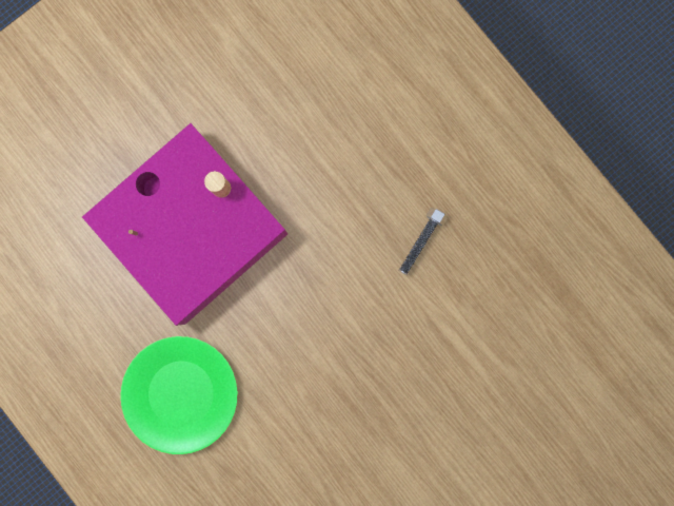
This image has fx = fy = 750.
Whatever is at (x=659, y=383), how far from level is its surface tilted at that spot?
0 degrees.
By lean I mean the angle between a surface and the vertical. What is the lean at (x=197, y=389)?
90 degrees.
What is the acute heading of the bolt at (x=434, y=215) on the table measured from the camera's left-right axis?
58 degrees.
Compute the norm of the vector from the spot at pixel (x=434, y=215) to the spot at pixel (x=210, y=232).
31.6 centimetres.
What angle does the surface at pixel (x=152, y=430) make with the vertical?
68 degrees.
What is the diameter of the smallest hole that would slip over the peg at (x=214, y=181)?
2.6 centimetres.
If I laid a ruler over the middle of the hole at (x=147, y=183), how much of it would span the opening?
3.4 centimetres.
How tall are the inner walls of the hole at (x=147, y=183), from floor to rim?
4.6 centimetres.
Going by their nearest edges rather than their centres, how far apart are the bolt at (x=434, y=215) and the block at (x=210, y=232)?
16.7 centimetres.
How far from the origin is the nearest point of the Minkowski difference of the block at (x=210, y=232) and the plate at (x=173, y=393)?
1.7 centimetres.
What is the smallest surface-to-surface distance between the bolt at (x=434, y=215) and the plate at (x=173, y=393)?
27.5 centimetres.
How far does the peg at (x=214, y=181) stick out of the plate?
5.7 centimetres.
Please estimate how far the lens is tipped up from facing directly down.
4 degrees.
